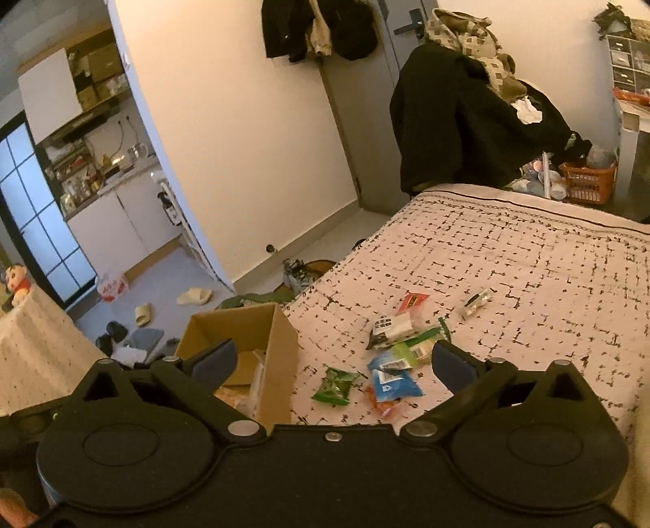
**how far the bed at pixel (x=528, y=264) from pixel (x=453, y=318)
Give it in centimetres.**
approximately 16.5 cm

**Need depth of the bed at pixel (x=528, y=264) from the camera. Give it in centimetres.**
approximately 41.6 cm

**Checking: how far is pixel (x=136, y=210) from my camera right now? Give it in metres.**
approximately 1.961 m

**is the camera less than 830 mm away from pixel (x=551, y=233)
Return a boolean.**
true

